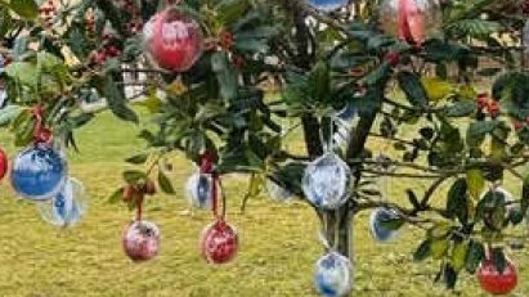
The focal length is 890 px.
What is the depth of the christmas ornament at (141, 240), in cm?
217.4
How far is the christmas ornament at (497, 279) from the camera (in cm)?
198.4
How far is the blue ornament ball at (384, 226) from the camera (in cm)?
209.4
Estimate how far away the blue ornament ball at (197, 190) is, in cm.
210.2
